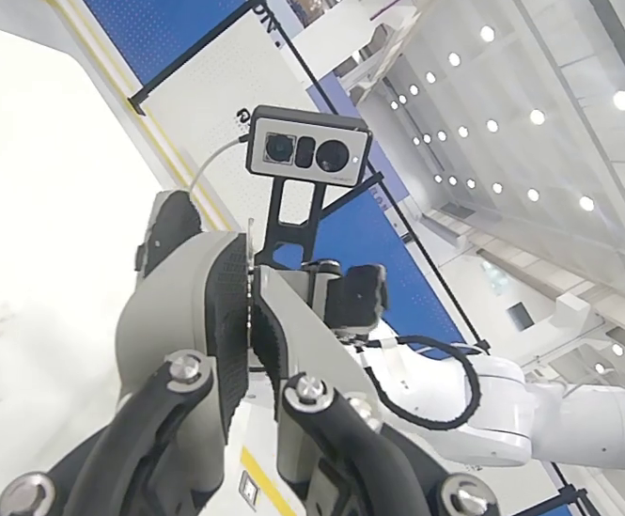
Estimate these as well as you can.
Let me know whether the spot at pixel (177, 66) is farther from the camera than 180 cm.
Yes
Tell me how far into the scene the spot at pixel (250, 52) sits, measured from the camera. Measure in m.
About 2.951 m
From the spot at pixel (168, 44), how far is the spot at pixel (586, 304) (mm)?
About 5963 mm
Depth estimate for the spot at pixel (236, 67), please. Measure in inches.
About 117.3 in
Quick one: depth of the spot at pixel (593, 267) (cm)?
About 671.2 cm
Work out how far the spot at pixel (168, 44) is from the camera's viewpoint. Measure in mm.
About 2954 mm
